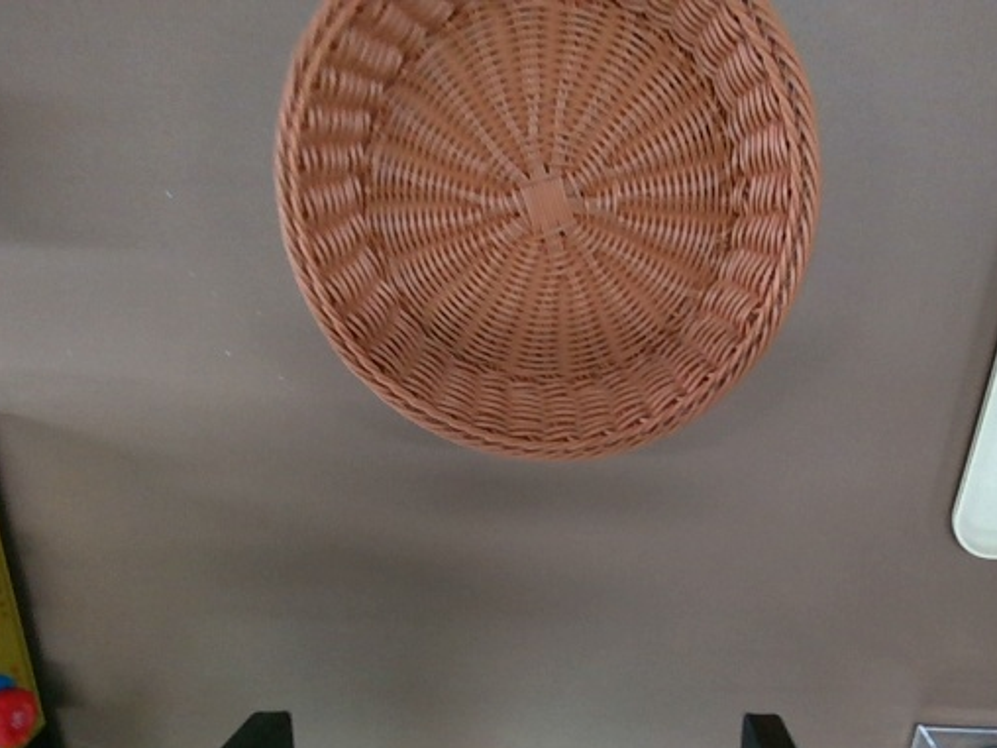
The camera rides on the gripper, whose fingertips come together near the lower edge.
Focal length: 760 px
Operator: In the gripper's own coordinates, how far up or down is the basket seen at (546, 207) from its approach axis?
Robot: up: 16.4cm
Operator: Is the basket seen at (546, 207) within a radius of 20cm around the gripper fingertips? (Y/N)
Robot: N
